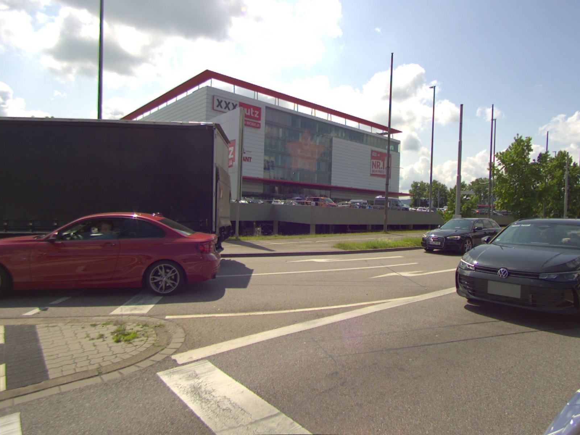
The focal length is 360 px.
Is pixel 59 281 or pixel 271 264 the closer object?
pixel 59 281

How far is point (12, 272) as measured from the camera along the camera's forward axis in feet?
19.4

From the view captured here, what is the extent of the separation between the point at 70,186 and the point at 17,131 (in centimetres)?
186

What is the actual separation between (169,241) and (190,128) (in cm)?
410

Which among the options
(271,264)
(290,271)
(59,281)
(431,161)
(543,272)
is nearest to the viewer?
(543,272)

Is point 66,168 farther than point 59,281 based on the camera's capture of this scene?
Yes

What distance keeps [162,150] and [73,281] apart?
433 centimetres

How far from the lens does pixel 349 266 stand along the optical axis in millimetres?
10376

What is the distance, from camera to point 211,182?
31.4ft

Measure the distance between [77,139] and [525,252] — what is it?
10.2m

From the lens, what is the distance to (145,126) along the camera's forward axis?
9.44 m

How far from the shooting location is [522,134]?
135 ft

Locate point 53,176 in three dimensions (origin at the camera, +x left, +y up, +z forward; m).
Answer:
(6.05, 1.01, 9.38)

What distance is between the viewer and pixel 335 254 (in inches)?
528

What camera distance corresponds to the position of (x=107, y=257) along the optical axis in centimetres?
619

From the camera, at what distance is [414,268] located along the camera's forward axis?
10.3 metres

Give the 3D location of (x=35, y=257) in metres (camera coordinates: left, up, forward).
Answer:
(4.14, -0.62, 5.98)

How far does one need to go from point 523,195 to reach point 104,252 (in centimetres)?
4556

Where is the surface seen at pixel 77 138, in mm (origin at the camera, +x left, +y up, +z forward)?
(5480, 1964, 9411)

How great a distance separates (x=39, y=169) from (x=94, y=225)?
130 inches

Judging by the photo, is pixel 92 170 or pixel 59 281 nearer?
pixel 59 281

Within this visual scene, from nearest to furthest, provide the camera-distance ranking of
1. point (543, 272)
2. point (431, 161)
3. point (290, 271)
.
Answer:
point (543, 272) → point (290, 271) → point (431, 161)

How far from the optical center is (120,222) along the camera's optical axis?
265 inches
